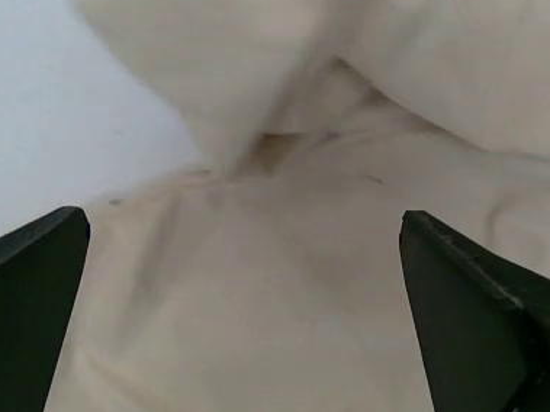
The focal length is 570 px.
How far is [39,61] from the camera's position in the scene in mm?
307

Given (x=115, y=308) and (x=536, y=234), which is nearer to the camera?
(x=536, y=234)

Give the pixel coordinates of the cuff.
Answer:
[206,58]

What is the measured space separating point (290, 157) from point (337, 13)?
0.276 feet

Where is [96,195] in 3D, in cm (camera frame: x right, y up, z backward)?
(-10.7, 0.7, -33.9)

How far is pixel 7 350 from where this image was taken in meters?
0.108

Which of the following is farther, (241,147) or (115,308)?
(115,308)

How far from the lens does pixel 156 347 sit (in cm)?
38.3

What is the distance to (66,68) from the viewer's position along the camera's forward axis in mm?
307

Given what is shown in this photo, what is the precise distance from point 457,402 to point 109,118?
0.258 metres

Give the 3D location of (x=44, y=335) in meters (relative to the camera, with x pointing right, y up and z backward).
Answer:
(-0.050, -0.028, -0.125)

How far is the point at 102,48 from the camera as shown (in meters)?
0.301

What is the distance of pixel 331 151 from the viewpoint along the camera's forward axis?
12.35 inches

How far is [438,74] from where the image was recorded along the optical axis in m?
0.291

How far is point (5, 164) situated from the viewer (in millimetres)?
336

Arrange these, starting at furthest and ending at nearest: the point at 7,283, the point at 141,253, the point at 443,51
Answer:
1. the point at 141,253
2. the point at 443,51
3. the point at 7,283

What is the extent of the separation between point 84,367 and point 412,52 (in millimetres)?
296

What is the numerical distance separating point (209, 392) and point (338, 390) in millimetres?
87
